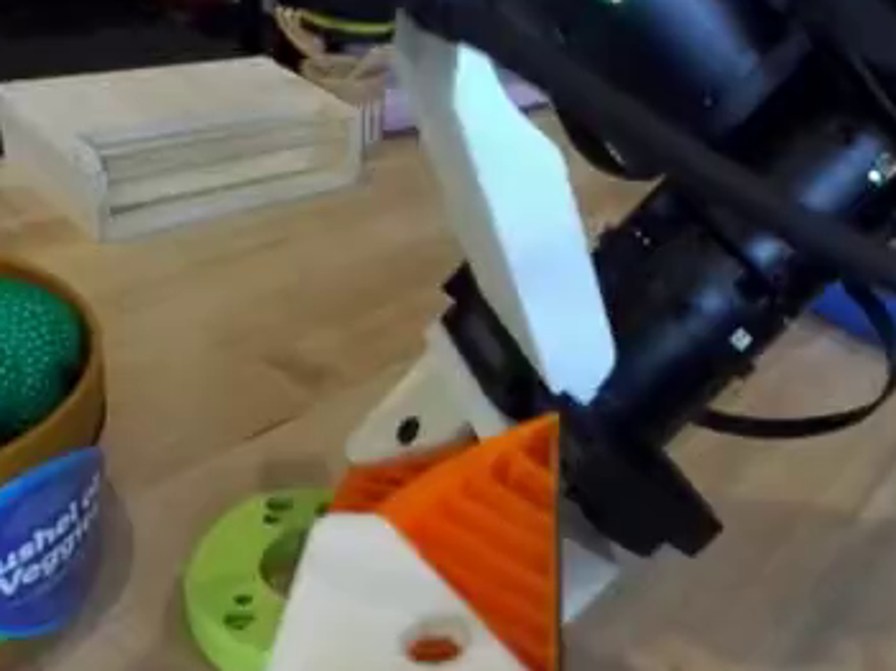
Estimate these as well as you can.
### Please estimate the real-world length of the wooden box located at <159, 149>, taking its longest visible dimension.
Best guess, 0.205 meters.

